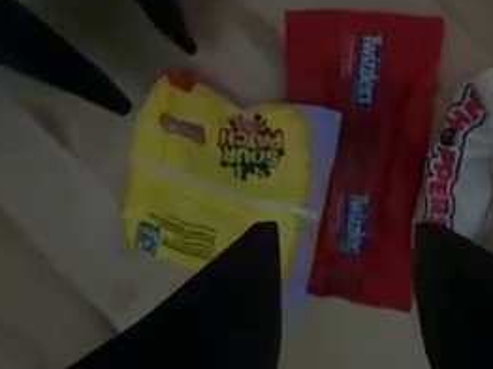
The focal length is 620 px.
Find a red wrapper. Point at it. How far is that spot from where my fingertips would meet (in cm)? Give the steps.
Where the fingertips would meet: at (354, 245), depth ≈ 10.9 cm
Red wrapper: at (362, 57), depth ≈ 21.5 cm
Ahead = object depth − fingertip depth = 21.5 − 10.9 = 10.6 cm
Right of the fingertips ≈ 1.3 cm
Down from the fingertips ≈ -4.8 cm
Straight-line distance = √(ahead² + right² + down²) = √(10.6² + 1.3² + (-4.8)²) = 11.7 cm
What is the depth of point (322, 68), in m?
0.219
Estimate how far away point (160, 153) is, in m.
0.233
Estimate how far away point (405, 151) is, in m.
0.217
